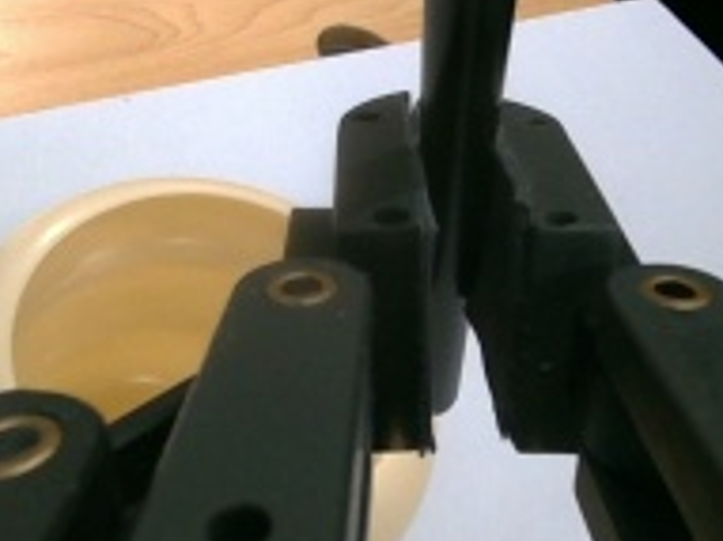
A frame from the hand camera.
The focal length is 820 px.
[INFO] more remote of the stick at (463, 20) and the cup at (88, 300): the cup
[INFO] the spot at (319, 300) camera range: 0.077 m
[INFO] foreground pick, the spot at (550, 172) vs the spot at (172, 35): the spot at (550, 172)
[INFO] camera range to the spot at (668, 304): 0.076 m
